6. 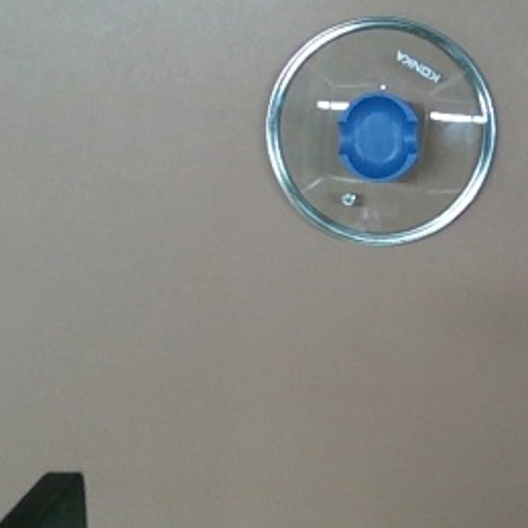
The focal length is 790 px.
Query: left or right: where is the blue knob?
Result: right
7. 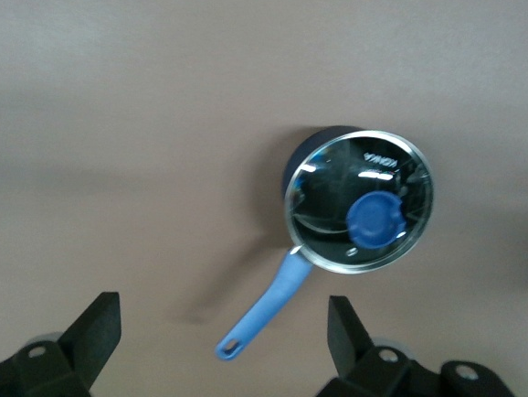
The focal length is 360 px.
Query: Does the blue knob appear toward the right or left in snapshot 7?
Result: right
